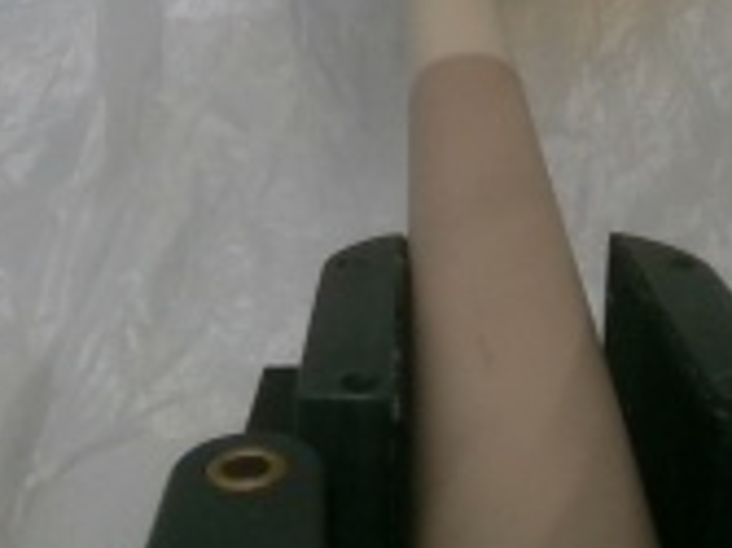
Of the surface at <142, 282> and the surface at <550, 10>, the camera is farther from the surface at <550, 10>.
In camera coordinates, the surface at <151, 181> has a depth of 201 millimetres.
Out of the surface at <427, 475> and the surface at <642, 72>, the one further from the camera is the surface at <642, 72>.
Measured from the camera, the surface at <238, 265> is 191 millimetres away.
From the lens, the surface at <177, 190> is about 200 millimetres away.
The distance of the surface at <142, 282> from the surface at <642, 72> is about 123 millimetres.
